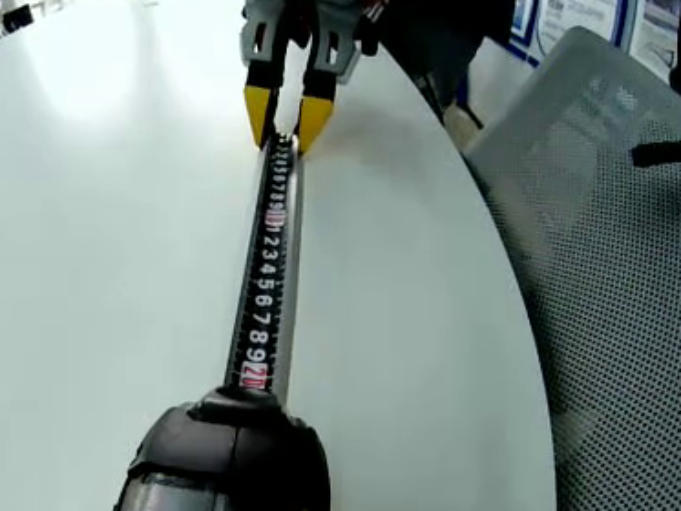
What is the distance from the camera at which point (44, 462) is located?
0.11 metres

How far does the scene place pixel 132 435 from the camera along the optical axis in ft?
0.41

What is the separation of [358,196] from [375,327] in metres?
0.10

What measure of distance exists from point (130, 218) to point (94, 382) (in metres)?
0.11

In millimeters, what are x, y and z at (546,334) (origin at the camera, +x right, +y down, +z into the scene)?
(130, 38, 211)

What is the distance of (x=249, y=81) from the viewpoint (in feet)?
0.88

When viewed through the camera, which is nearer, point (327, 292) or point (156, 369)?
point (156, 369)

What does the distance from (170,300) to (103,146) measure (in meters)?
0.18

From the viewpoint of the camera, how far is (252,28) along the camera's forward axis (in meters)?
0.25

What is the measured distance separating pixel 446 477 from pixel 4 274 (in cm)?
26.4

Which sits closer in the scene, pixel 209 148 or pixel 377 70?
pixel 209 148

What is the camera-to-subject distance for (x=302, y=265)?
20.5 centimetres

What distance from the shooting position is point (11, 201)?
0.21 metres

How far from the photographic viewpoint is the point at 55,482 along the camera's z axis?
0.10 metres

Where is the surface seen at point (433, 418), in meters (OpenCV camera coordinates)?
(0.045, 0.069, 0.159)

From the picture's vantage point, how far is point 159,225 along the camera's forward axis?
0.21 m

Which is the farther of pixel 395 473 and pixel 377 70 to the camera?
pixel 377 70

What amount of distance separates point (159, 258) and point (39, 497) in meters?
0.14

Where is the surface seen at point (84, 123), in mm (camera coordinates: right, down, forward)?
(-229, -144, 302)

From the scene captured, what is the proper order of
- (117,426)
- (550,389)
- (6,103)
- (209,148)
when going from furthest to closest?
(6,103) > (209,148) > (550,389) > (117,426)

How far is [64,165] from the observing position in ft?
0.82

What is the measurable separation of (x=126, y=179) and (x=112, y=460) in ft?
0.64

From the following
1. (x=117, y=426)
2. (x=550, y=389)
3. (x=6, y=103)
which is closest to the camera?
(x=117, y=426)
